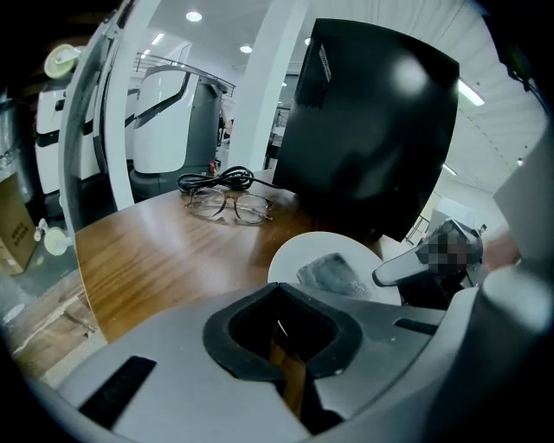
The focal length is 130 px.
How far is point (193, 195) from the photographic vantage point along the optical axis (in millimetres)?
325

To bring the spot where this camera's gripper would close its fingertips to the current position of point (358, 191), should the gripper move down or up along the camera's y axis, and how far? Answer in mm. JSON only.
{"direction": "up", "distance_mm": 127}

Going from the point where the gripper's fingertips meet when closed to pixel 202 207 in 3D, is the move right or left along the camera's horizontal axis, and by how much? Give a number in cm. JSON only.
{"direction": "left", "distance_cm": 19.4}

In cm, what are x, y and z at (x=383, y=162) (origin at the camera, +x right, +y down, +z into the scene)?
(25.7, -13.9, 24.9)

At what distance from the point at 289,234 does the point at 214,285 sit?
183 mm

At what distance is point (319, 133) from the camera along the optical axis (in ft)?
0.963

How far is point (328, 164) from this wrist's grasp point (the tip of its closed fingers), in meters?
0.313

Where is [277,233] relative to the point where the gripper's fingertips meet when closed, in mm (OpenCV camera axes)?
(-8, -24, 172)

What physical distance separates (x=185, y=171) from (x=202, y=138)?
0.384 meters

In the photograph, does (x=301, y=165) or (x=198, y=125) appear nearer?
(x=301, y=165)

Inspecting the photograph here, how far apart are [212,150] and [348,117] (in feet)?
4.777

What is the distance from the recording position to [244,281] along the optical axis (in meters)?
0.177

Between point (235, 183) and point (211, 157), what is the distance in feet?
4.040

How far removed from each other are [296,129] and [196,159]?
1.262 metres

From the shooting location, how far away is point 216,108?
110.5cm

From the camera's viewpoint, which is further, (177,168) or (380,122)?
(177,168)

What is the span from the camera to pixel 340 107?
0.797ft

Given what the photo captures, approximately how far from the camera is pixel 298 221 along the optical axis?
1.101 ft

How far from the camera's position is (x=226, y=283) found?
171mm

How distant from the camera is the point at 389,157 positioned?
238 mm

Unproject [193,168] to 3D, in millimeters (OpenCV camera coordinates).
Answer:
(-859, -528, 1150)

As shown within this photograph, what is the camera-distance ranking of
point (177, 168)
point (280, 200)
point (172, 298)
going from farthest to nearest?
point (177, 168), point (280, 200), point (172, 298)

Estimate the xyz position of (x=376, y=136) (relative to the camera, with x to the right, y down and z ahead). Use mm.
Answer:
(233, -199, 234)

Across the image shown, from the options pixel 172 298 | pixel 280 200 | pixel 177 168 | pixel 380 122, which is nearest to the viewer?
pixel 172 298

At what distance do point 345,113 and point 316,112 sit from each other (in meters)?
0.075

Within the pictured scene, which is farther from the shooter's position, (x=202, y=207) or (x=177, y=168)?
(x=177, y=168)

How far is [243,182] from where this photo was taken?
1.356 feet
